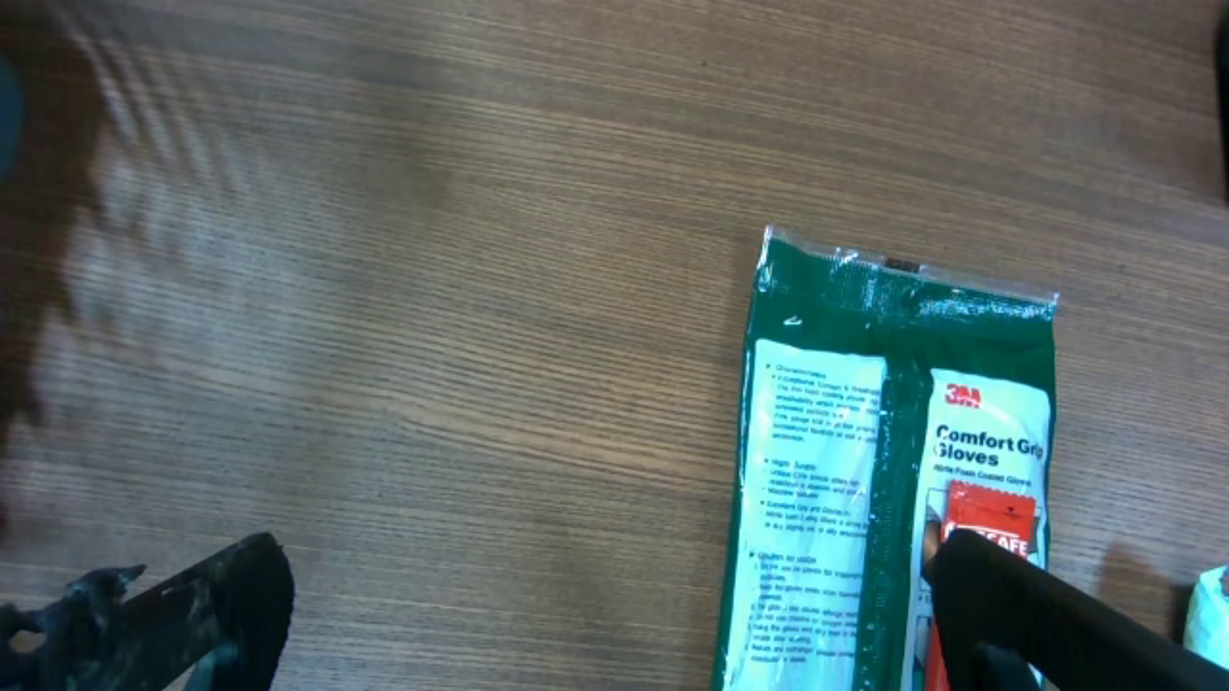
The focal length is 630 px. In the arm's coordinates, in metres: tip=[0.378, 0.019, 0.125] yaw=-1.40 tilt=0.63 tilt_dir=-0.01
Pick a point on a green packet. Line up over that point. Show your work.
Green packet: at (897, 352)
Going straight down, the gripper lands at: (565, 499)
Offset right in the picture ≈ 0.129 m
Offset up in the picture ≈ 0.057 m
Picture right, in the arm's axes = (cos(yaw), sin(yaw)) = (cos(-1.40), sin(-1.40)) = (0.170, -0.985)
Picture up, in the arm's axes = (-sin(yaw), cos(yaw)) = (0.985, 0.170)
Move = offset right × picture right + offset up × picture up = 0.129 × (0.170, -0.985) + 0.057 × (0.985, 0.170) = (0.078, -0.117) m
New position = tip + move = (0.378, 0.019) + (0.078, -0.117) = (0.456, -0.098) m
Length of the move = √(0.078² + (-0.117)²) = 0.141 m
Lined up before moving (within 0.02 m)? 0.141 ≥ 0.02, so no
